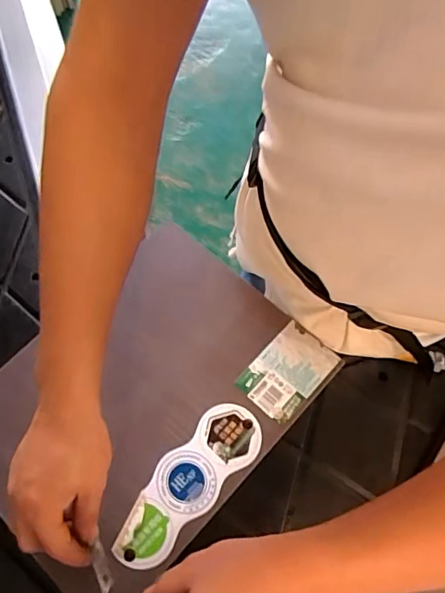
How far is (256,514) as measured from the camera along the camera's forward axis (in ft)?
1.527

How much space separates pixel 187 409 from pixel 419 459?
0.781 ft

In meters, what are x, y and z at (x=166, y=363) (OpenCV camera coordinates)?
(-0.060, 0.073, 0.503)

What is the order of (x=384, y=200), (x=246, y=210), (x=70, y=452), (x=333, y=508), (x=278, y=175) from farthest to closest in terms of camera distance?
1. (x=246, y=210)
2. (x=333, y=508)
3. (x=278, y=175)
4. (x=70, y=452)
5. (x=384, y=200)

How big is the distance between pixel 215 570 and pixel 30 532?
0.481 feet

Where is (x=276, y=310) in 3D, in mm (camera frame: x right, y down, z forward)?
(58, 17, 531)

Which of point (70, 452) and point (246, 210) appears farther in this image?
point (246, 210)

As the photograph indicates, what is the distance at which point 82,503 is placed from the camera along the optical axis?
383mm

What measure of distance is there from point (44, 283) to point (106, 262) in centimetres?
5.2

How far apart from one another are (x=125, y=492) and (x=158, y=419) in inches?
3.01

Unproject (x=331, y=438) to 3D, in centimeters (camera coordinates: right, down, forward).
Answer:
(11.2, 14.8, 50.2)

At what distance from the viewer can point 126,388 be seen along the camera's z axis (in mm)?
484

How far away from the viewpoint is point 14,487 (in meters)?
0.360

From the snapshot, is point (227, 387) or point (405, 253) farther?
point (227, 387)

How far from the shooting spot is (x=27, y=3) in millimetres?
823

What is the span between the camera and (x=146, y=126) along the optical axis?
355 millimetres

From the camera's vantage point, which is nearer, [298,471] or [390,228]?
[390,228]

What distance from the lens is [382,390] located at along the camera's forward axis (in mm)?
525

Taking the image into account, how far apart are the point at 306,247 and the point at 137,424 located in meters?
0.240

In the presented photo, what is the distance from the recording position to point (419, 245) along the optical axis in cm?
27.9

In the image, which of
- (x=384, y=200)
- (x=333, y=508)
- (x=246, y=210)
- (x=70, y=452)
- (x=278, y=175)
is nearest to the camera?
(x=384, y=200)

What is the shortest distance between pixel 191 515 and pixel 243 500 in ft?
0.183

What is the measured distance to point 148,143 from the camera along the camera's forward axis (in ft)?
1.194
